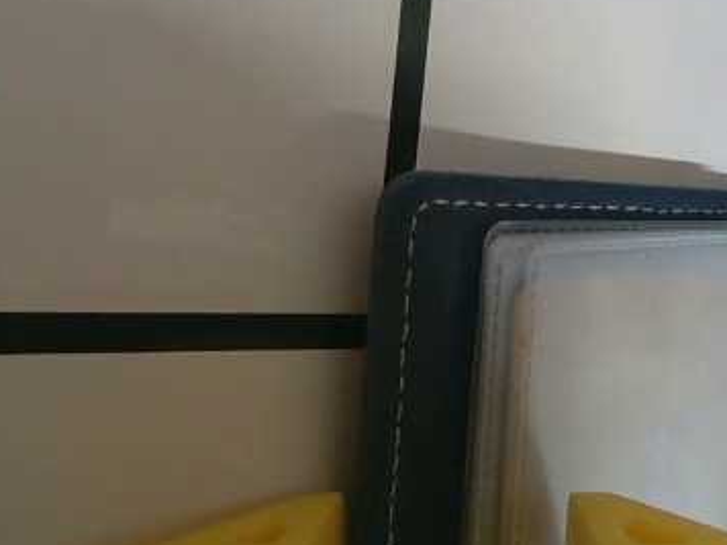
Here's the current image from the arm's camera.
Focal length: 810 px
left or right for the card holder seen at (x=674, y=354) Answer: right
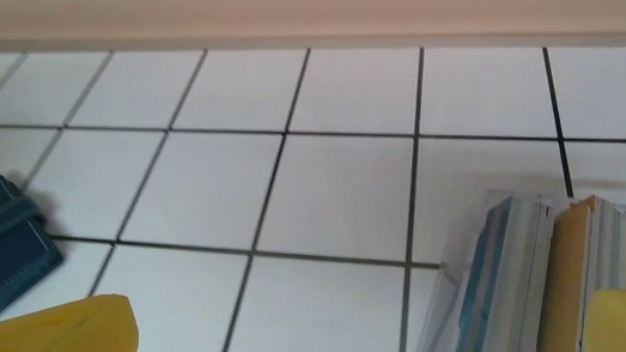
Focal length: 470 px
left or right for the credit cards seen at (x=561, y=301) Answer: right
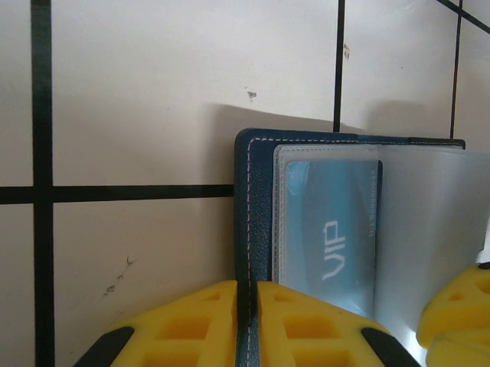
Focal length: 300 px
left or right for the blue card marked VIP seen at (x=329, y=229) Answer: right
